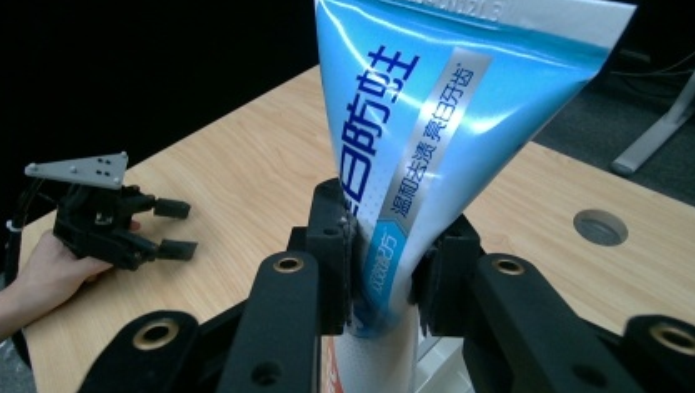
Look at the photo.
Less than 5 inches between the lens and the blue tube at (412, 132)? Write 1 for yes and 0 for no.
1
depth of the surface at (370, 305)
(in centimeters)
Roughly 8.9 centimeters from the viewpoint.
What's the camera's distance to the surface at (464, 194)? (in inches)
It's 2.9 inches away.
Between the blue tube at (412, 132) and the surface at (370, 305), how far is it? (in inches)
Just about 1.7 inches.
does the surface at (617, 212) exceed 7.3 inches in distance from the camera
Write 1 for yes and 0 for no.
1
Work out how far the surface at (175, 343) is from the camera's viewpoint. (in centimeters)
About 5.7 centimeters from the camera.
